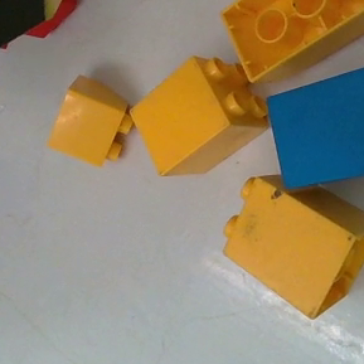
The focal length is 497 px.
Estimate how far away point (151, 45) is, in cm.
24.0
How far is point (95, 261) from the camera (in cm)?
25.8
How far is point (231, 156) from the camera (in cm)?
21.2
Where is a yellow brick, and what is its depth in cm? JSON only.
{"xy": [195, 114], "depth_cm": 18.5}
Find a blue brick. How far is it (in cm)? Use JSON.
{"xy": [339, 126], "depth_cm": 15.3}
